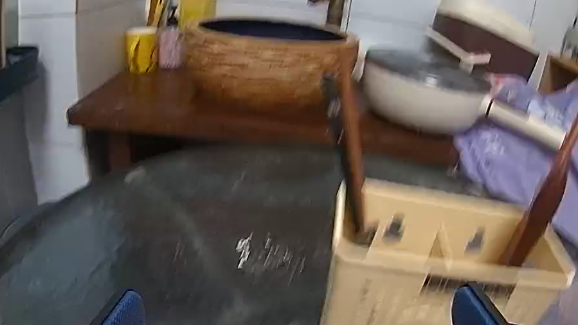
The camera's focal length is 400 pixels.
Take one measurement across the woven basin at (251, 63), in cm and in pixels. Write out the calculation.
Actual size ≈ 30.1 cm
Edges: (186, 59), (337, 69)
Size in the image = sqrt((337 - 186)^2 + (69 - 59)^2) = 151 px
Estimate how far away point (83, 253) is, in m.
0.364
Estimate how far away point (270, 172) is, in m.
0.567
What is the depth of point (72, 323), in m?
0.286
